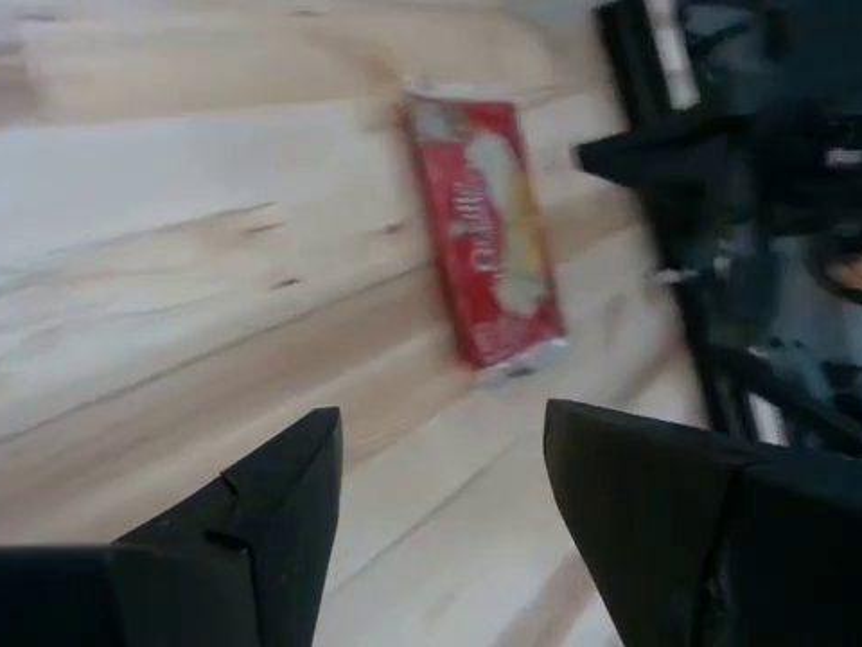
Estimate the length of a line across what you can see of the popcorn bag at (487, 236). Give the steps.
True size ~ 19.0 cm
Opposite edges: (455, 90), (518, 372)
Size in the image = sqrt((518 - 455)**2 + (372 - 90)**2) = 289 px
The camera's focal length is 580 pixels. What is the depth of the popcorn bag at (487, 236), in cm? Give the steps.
Distance = focal length * true size / size in the image = 580 * 19.0 / 289 = 38.1 cm
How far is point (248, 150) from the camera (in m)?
0.27
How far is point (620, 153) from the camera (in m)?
0.31
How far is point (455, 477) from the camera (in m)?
0.33
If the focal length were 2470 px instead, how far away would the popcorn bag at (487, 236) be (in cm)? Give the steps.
Distance = focal length * true size / size in the image = 2470 * 19.0 / 289 = 162.4 cm
